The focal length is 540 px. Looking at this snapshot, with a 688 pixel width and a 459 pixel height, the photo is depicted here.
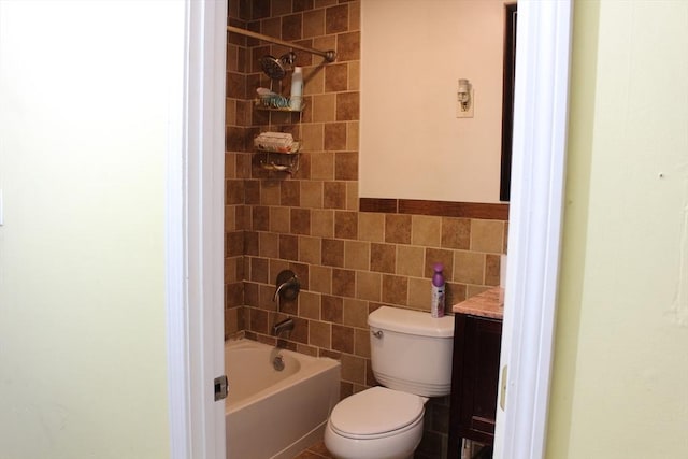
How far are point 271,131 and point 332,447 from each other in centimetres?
168

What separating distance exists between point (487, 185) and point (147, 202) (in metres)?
1.56

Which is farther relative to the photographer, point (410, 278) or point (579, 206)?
point (410, 278)

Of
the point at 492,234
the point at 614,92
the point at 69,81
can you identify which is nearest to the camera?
the point at 614,92

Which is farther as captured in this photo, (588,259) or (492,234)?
(492,234)

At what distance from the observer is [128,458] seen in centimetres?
136

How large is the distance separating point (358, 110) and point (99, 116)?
1533 mm

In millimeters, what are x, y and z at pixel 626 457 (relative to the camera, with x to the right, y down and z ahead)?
(386, 312, 745)

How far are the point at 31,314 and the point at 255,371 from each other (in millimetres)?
1613

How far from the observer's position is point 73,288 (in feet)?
4.69

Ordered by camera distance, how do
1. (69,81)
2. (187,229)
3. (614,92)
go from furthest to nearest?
(69,81)
(187,229)
(614,92)

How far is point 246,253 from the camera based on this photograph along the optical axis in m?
3.18

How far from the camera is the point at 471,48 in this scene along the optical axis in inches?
92.2

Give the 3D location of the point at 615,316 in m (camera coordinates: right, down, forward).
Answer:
(0.37, 0.12, 0.74)

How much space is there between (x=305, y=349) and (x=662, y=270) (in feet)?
8.06

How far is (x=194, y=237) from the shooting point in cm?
114

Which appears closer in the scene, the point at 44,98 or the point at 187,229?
the point at 187,229

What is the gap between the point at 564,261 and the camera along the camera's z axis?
0.78 m

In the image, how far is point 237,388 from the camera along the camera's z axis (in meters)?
2.95

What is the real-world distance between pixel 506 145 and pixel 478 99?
238mm

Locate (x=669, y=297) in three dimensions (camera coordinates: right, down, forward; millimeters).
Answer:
(417, 87, 698)

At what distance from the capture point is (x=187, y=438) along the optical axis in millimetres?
1185

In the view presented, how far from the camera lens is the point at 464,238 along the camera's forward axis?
243cm
